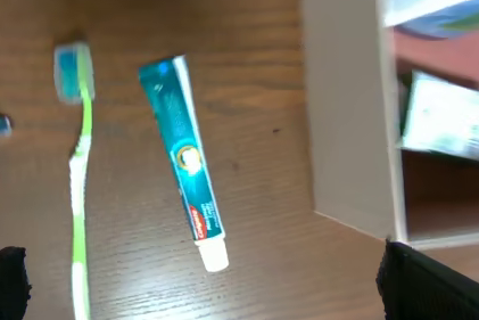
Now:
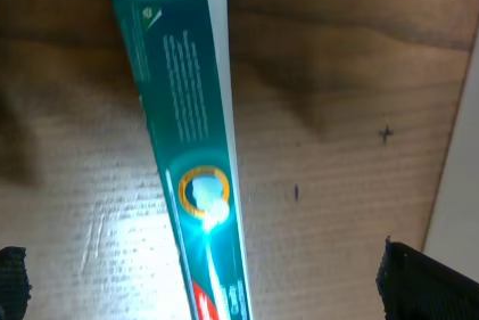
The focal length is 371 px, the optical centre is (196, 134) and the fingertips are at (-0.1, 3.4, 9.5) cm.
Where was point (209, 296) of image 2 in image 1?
[197, 210]
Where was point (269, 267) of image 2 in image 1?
[229, 208]
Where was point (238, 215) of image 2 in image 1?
[205, 168]
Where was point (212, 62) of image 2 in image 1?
[184, 103]
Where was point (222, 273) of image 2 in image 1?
[201, 197]
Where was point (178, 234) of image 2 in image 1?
[178, 180]
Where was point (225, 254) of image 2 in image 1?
[202, 187]
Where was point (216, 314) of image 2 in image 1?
[202, 219]
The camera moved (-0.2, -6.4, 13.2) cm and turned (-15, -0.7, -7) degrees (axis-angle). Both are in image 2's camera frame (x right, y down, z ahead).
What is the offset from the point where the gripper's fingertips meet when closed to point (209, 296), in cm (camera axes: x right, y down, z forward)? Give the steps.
In image 1: (197, 210)
Lens distortion: small
Without the rotation = (197, 210) rotated by (15, 0.7, 7) degrees = (198, 112)
Disparity in y = 112 - 296 = -184 px
Pixels from centre = 112 - 134 = -22 px
Depth = (focal length · move down - pixels from centre · move ahead) / disparity = (371 · (-6.4) - (-22) · 13.2) / (-184) = (-2374.4 - (-290.4)) / (-184) = -2084 / (-184) = 11.3 cm
Right of the camera = (x - centre x) · depth / focal length = (209 - 196) · 11.3 / 371 = 0.4 cm
Down from the camera = (y - centre y) · depth / focal length = (296 - 134) · 11.3 / 371 = 4.9 cm
From the fingertips = (right, down, depth) - fingertips = (0.4, 4.9, 11.3) - (-0.1, 3.4, 9.5) = (0.5, 1.5, 1.8) cm
Is that point where the fingertips would close? no
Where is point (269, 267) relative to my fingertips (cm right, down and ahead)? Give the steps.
In image 1: (229, 208)
Lens distortion: small
Without the rotation = (229, 208) rotated by (15, 0.7, 7) degrees = (230, 114)
Disparity in y = 114 - 267 = -153 px
Pixels from centre = 114 - 134 = -20 px
Depth = (focal length · move down - pixels from centre · move ahead) / disparity = (371 · (-6.4) - (-20) · 13.2) / (-153) = (-2374.4 - (-264)) / (-153) = -2110.4 / (-153) = 13.8 cm
Right of the camera = (x - centre x) · depth / focal length = (269 - 196) · 13.8 / 371 = 2.7 cm
Down from the camera = (y - centre y) · depth / focal length = (267 - 134) · 13.8 / 371 = 4.9 cm
From the fingertips = (right, down, depth) - fingertips = (2.7, 4.9, 13.8) - (-0.1, 3.4, 9.5) = (2.8, 1.5, 4.3) cm
Is that point where the fingertips would close? no
